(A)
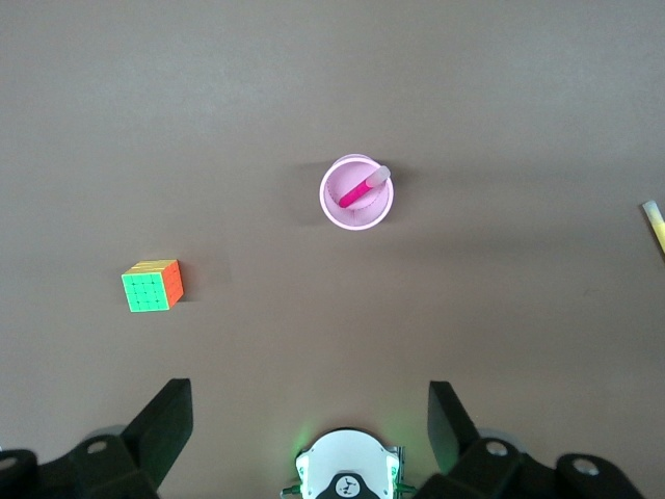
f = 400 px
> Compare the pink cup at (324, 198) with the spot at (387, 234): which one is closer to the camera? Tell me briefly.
Looks like the pink cup at (324, 198).
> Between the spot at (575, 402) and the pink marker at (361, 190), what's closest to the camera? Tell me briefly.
The pink marker at (361, 190) is closer.
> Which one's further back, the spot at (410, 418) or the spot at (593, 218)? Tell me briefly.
Probably the spot at (410, 418).
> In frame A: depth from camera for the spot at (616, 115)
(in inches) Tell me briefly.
That's 21.6in.
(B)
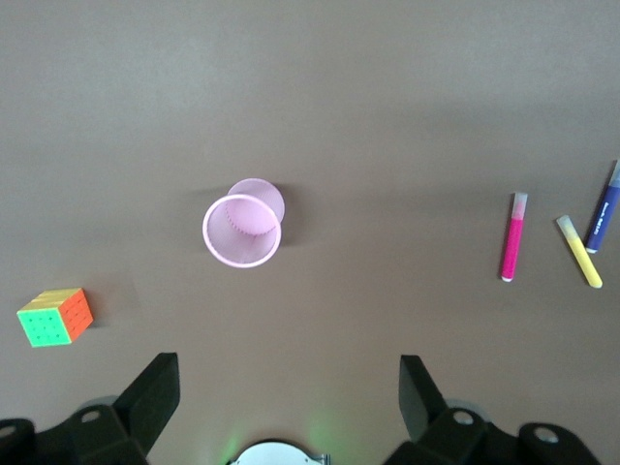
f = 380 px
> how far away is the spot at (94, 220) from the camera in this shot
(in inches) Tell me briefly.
Maybe 20.9in.
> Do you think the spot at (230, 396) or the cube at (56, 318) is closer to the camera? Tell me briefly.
The cube at (56, 318) sits closer.
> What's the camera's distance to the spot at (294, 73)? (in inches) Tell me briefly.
Roughly 18.0in from the viewpoint.
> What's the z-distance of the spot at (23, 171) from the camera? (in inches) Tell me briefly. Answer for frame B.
It's 19.9in away.
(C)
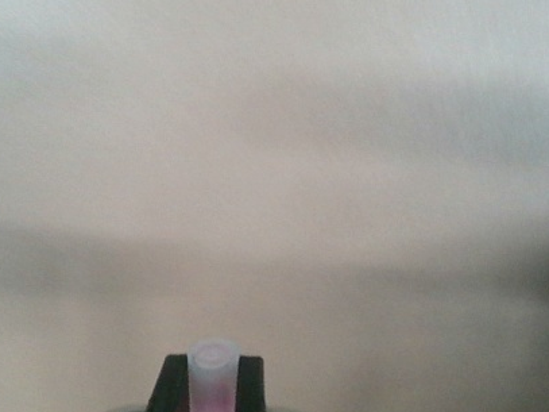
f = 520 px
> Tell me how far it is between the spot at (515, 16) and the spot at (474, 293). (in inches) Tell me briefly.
Roughly 5.2in.
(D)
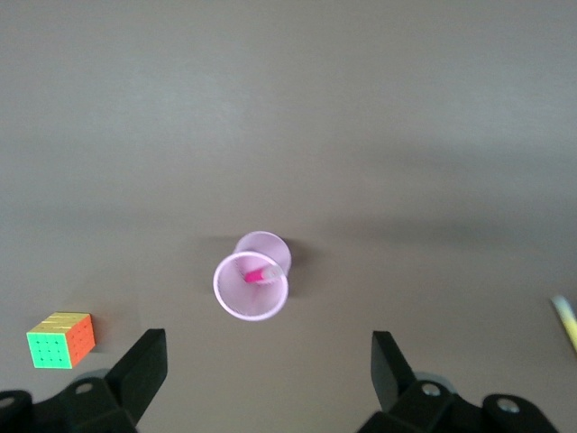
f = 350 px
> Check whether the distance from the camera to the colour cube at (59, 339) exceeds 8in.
yes
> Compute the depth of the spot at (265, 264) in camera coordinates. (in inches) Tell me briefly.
It's about 19.8in away.
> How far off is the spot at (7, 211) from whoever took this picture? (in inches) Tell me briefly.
20.6in.
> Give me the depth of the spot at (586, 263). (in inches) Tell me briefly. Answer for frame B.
Approximately 21.0in.
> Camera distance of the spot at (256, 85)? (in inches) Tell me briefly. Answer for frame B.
18.3in or so.
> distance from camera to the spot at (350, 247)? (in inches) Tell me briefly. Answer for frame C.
It's roughly 10.2in from the lens.
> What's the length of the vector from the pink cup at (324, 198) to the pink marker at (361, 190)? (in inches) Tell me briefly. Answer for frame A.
About 2.1in, straight-line.
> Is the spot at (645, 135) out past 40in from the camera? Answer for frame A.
no
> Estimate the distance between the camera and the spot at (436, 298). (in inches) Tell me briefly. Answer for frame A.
Close to 25.2in.
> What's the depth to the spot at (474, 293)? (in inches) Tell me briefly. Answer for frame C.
10.6in, roughly.
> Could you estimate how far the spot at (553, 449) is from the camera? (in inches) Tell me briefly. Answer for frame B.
Looks like 3.6in.
